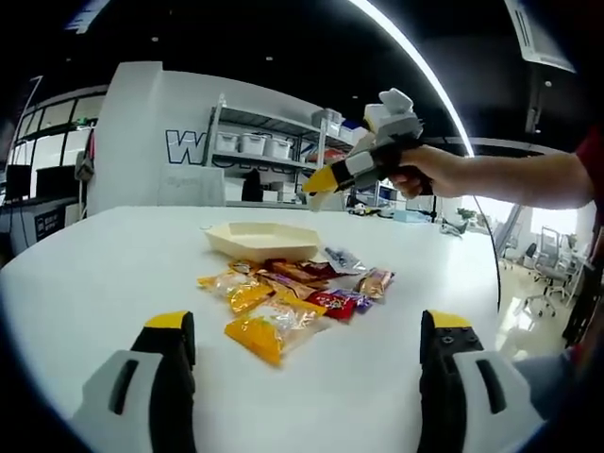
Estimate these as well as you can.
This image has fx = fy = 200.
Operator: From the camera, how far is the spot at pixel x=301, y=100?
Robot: 307.1cm
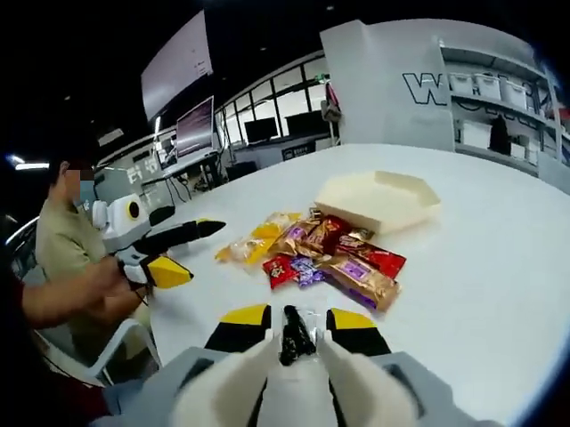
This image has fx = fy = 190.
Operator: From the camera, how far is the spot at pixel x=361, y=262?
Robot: 17.4cm
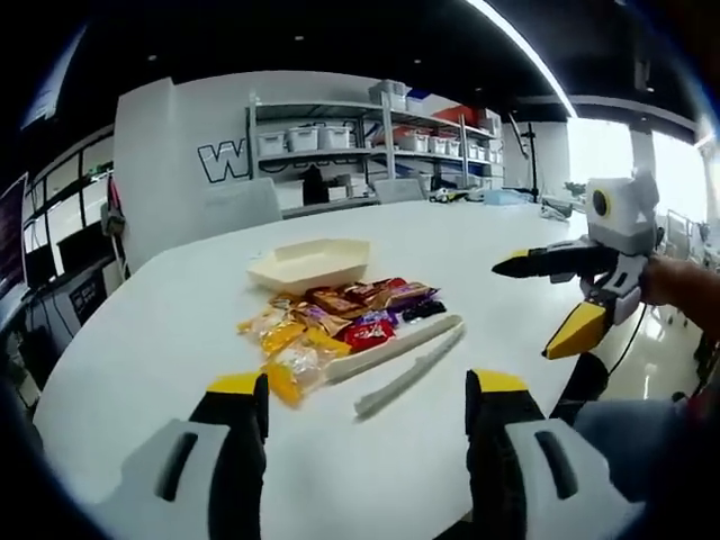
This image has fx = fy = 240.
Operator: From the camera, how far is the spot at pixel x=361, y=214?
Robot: 107.0cm
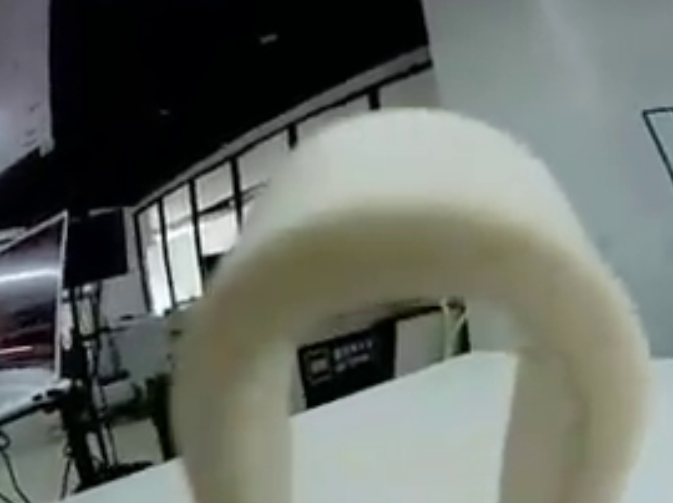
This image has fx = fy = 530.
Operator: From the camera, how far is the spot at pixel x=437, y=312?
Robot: 275.6cm
